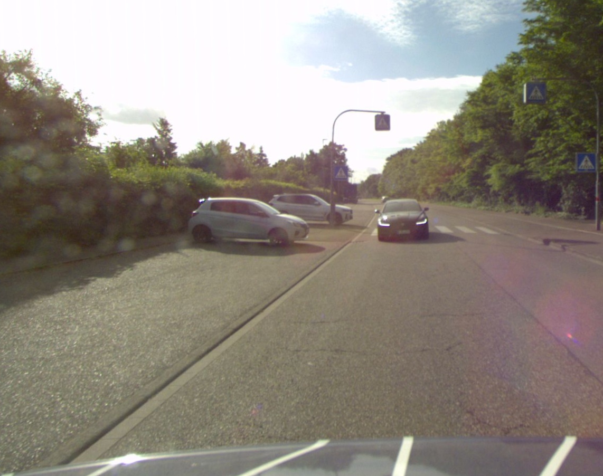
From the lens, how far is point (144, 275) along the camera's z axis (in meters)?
11.1

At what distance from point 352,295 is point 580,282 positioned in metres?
4.35

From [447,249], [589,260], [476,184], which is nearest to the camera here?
[589,260]

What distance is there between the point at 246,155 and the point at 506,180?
63.7 feet

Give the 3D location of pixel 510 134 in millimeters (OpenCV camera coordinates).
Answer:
(17731, -8573, 36919)

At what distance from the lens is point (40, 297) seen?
9.18 m

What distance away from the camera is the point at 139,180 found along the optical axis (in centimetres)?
1882

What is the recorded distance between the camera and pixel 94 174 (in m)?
14.7

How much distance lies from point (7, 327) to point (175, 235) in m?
12.4

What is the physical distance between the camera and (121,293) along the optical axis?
939 centimetres

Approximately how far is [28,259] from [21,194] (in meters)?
1.49

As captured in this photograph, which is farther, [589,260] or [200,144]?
[200,144]

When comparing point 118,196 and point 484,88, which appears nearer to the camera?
point 118,196

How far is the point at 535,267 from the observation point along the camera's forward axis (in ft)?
33.6

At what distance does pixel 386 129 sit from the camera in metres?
24.4

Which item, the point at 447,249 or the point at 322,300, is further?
the point at 447,249

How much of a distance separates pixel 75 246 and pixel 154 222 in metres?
3.49

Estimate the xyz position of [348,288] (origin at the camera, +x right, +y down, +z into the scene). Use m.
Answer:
(1.01, 0.94, 9.16)

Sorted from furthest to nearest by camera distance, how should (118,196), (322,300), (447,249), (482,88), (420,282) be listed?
(482,88) → (118,196) → (447,249) → (420,282) → (322,300)

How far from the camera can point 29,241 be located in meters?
13.1

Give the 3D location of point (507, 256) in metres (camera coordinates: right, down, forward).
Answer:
(5.61, 0.51, 12.09)

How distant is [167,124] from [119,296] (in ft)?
257

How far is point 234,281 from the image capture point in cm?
1048
